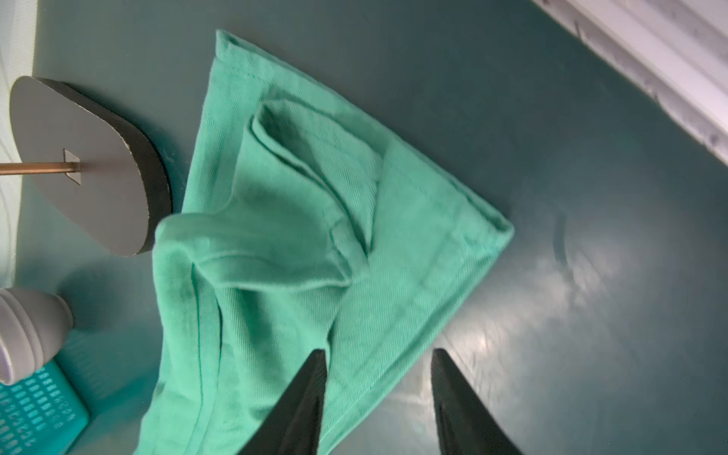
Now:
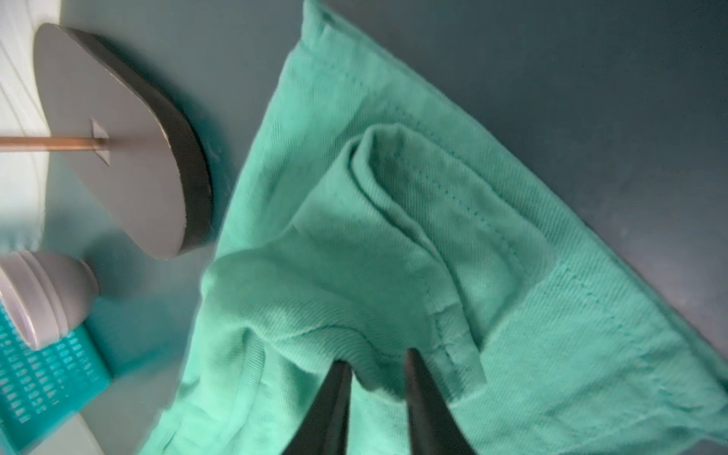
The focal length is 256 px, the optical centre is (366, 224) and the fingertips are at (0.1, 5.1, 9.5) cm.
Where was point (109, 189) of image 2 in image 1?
[81, 207]
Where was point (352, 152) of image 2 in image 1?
[251, 119]
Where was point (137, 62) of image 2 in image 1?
[103, 99]
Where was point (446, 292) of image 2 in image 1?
[334, 210]
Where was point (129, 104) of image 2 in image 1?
[97, 129]
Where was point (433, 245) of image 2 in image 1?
[319, 180]
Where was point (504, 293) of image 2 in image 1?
[370, 201]
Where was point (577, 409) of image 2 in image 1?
[433, 273]
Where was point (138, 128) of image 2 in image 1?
[106, 152]
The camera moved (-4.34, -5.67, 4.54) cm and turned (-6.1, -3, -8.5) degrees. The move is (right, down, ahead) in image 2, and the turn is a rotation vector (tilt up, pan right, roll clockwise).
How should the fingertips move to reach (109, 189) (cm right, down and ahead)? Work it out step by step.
Match in image 1: (81, 207)
Lens distortion: small
Corrected for the turn = (81, 207) rotated by (6.1, 3, 8.5) degrees = (111, 141)
Shift in y = 141 - 189 = -48 px
Pixels from centre = 141 - 224 = -83 px
Depth = (focal length × move down - pixels from centre × move ahead) / shift = (256 × (-5.67) - (-83) × 4.54) / (-48) = (-1451.52 - (-376.82)) / (-48) = -1074.7 / (-48) = 22.4 cm
Right of the camera ≈ -22.7 cm
Down from the camera ≈ -2.8 cm
From the fingertips = (right, down, depth) - fingertips = (-22.7, -2.8, 22.4) - (0.1, 5.1, 9.5) = (-22.8, -7.9, 12.9) cm
Between the fingers? no
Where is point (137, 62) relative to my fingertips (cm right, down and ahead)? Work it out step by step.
Match in image 1: (103, 99)
Lens distortion: small
Corrected for the turn = (103, 99) rotated by (6.1, 3, 8.5) degrees = (136, 33)
Shift in y = 33 - 62 = -29 px
Pixels from centre = 33 - 224 = -191 px
Depth = (focal length × move down - pixels from centre × move ahead) / shift = (256 × (-5.67) - (-191) × 4.54) / (-29) = (-1451.52 - (-867.14)) / (-29) = -584.38 / (-29) = 20.2 cm
Right of the camera ≈ -18.2 cm
Down from the camera ≈ -12.0 cm
From the fingertips = (right, down, depth) - fingertips = (-18.2, -12.0, 20.2) - (0.1, 5.1, 9.5) = (-18.3, -17.1, 10.7) cm
Between the fingers? no
